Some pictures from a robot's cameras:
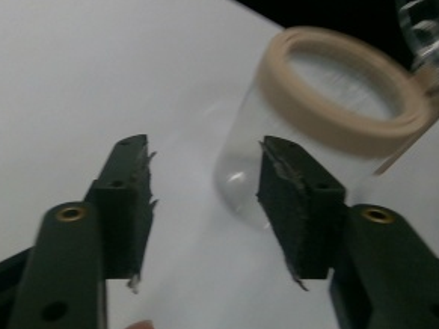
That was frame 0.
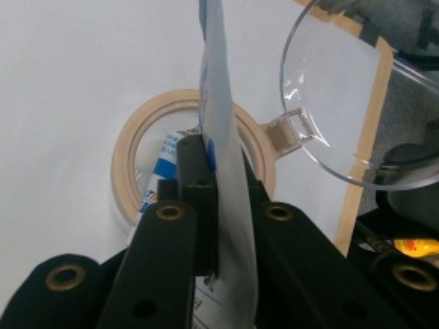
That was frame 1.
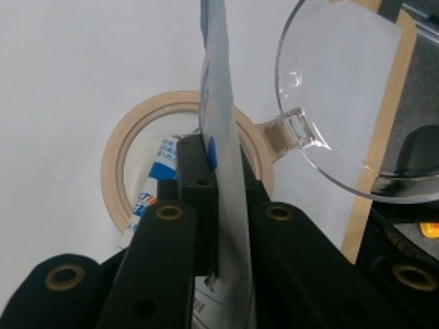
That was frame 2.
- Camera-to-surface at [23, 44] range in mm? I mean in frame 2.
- 224 mm
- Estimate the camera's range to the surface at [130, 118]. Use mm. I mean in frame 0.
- 233 mm
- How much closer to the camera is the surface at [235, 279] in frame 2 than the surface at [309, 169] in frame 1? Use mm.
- 211 mm
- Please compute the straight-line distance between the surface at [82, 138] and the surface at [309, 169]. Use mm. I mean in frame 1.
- 188 mm
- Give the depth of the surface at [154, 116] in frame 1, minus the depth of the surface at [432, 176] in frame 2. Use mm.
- 38 mm
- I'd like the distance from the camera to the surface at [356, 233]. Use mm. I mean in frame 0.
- 71 mm
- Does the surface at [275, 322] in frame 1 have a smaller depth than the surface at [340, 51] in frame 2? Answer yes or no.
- Yes
